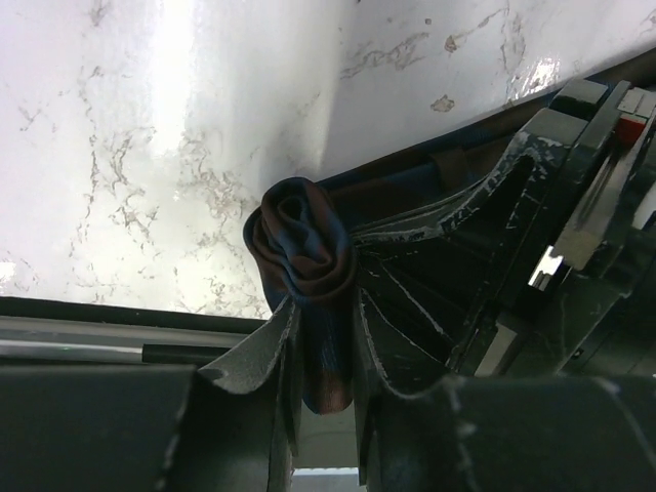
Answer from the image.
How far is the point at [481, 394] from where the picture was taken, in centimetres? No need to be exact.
3 cm

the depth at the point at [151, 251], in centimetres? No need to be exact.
20 cm

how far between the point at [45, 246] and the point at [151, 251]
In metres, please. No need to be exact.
0.05 m

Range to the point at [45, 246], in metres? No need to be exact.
0.19 m

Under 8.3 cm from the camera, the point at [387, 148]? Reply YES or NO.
NO

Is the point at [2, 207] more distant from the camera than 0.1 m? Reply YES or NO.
YES

